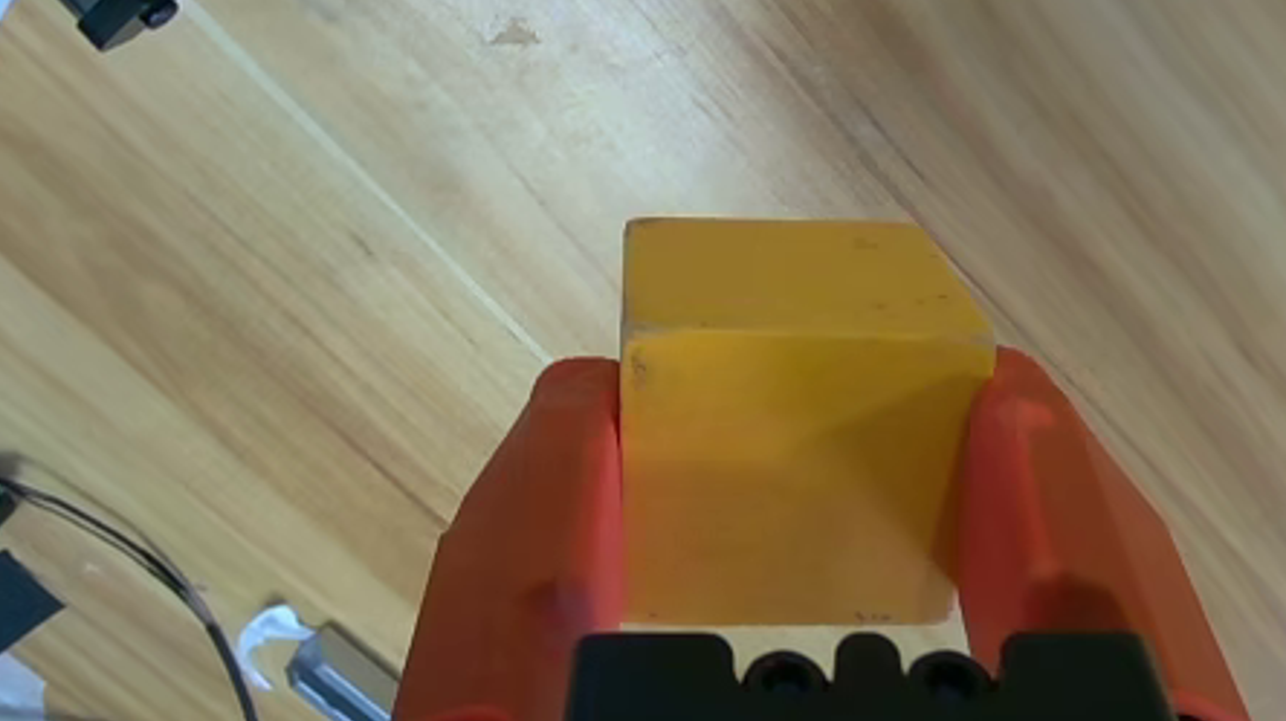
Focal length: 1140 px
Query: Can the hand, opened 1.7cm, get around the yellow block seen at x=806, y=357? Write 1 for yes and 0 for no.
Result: 0
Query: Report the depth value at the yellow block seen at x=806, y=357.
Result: ~12.5cm
